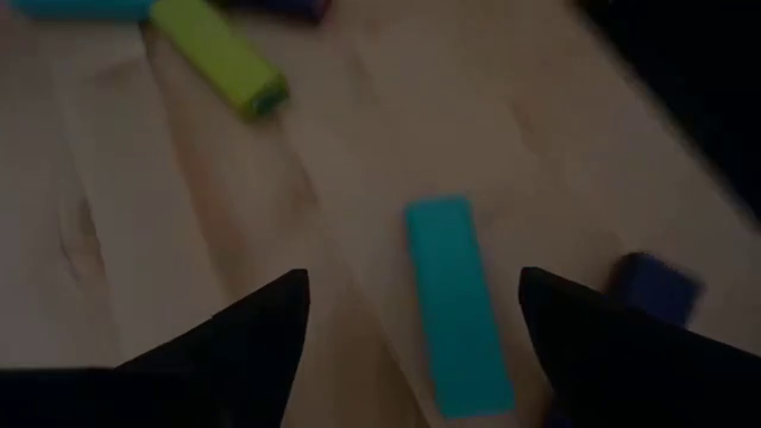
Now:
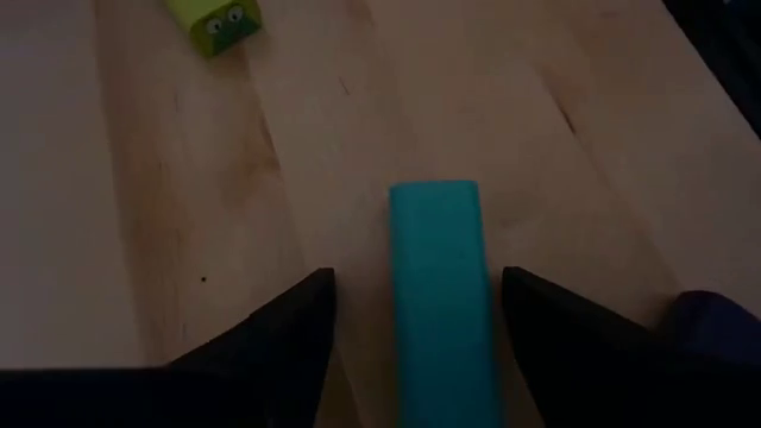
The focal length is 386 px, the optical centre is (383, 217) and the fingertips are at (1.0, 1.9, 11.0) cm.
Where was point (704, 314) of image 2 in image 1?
[637, 270]
